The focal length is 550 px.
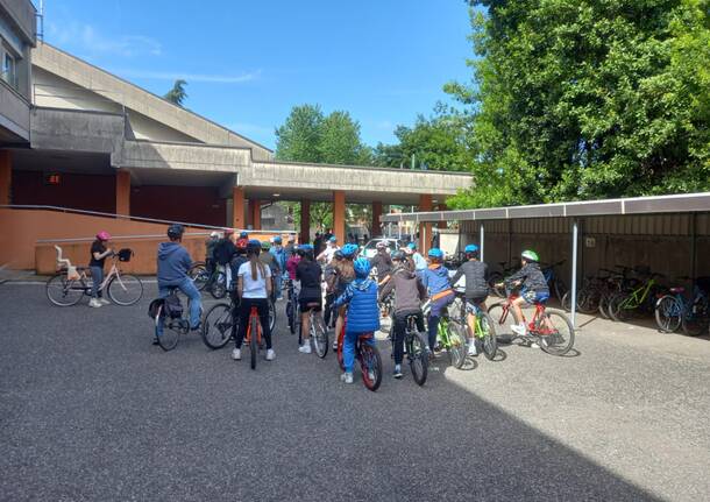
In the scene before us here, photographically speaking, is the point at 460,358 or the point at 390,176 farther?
the point at 390,176

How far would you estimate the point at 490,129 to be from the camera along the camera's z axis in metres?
20.3

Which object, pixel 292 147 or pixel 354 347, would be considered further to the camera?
pixel 292 147

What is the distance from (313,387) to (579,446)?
9.67 feet

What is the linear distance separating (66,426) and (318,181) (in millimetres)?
20956

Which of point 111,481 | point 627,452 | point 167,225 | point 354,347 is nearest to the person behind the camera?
point 111,481

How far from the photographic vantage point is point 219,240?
1338 centimetres

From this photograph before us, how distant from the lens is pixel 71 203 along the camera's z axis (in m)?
27.4

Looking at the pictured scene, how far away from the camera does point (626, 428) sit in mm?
5297

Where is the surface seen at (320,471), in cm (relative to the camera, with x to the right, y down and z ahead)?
(-26, 165, 413)

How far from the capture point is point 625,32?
1490cm

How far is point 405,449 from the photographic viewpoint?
15.2ft

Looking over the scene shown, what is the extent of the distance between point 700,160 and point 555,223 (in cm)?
425

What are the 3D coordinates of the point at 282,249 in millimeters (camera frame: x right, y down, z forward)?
(-1540, -25, 11672)

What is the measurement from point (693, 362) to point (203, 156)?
18810 millimetres

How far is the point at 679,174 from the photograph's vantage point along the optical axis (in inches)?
545

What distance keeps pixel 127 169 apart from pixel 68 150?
2.67 meters

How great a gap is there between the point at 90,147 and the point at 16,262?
4773 millimetres

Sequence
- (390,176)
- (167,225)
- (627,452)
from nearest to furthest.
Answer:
(627,452) < (167,225) < (390,176)

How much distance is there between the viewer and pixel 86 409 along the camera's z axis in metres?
5.44

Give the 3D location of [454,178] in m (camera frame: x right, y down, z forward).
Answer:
(4.96, -3.60, 27.48)

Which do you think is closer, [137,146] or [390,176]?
[137,146]

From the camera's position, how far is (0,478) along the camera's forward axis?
3.91 meters
